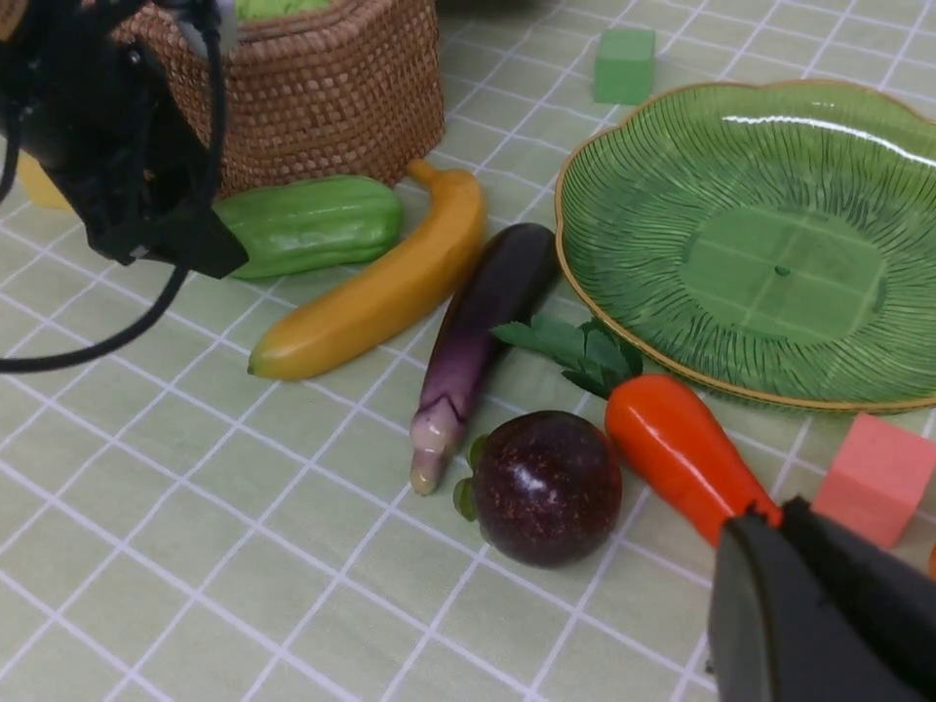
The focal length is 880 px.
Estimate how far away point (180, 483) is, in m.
0.420
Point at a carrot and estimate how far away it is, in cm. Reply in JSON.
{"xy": [666, 432], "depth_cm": 37.8}
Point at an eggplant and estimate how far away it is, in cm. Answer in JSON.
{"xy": [514, 274], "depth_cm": 44.4}
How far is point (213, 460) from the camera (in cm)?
42.7
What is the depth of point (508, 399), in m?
0.439
